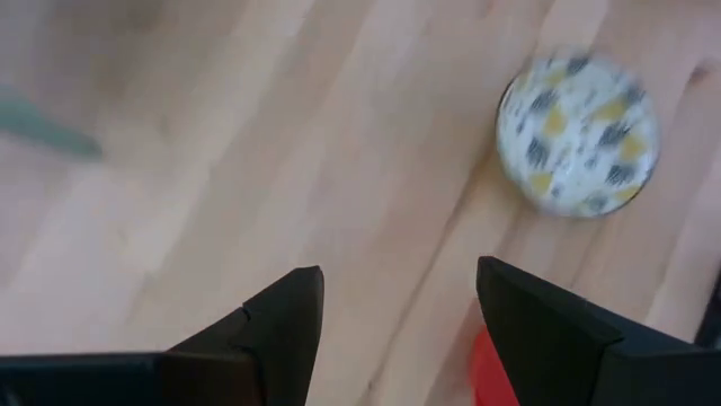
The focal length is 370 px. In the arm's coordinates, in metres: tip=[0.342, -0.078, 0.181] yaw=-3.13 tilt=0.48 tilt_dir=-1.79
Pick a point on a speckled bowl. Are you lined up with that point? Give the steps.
Speckled bowl: at (577, 131)
Going straight down, the gripper lands at: (349, 257)
Offset right in the picture ~ 0.185 m
Offset up in the picture ~ 0.103 m
Picture right, in the arm's axes = (cos(yaw), sin(yaw)) = (cos(-3.13), sin(-3.13)) = (-1.000, -0.012)
Picture up, in the arm's axes = (-sin(yaw), cos(yaw)) = (0.012, -1.000)
Move = offset right * picture right + offset up * picture up = 0.185 * (-1.000, -0.012) + 0.103 * (0.012, -1.000) = (-0.184, -0.105) m
Goal = tip + move = (0.342, -0.078) + (-0.184, -0.105) = (0.158, -0.183) m
Distance to move = sqrt((-0.184)**2 + (-0.105)**2) = 0.212 m
Lined up (within 0.02 m)? 0.212 >= 0.02, so no
